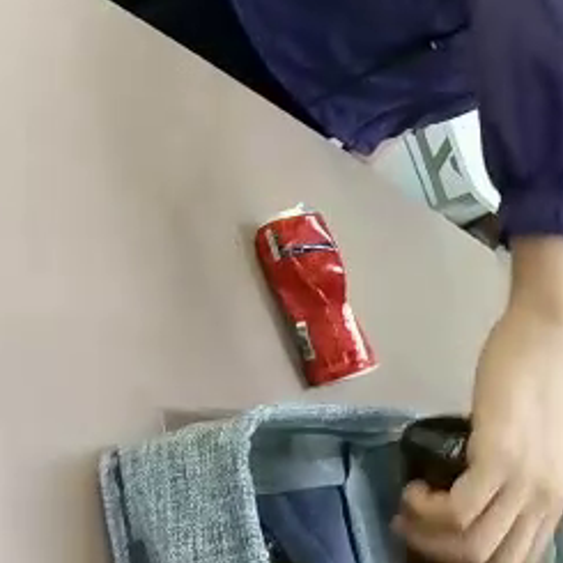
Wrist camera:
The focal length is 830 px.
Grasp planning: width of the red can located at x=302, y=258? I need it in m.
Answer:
0.051 m
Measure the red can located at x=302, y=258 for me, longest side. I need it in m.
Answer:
0.125 m
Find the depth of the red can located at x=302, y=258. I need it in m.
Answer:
0.583 m
